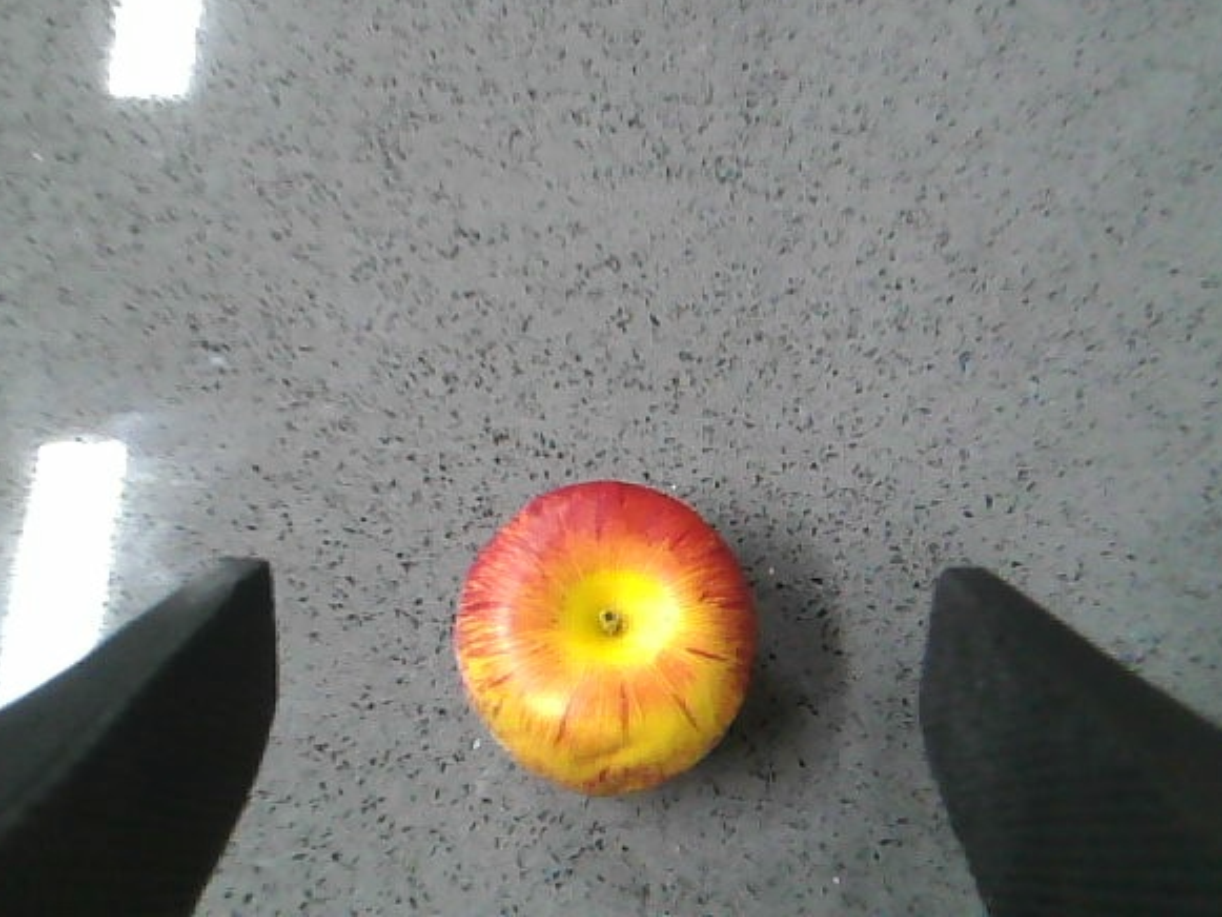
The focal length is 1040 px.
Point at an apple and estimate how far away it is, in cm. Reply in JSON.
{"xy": [604, 634], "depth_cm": 23.6}
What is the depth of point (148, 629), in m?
0.097
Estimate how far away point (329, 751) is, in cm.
28.5
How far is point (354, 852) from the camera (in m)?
0.276
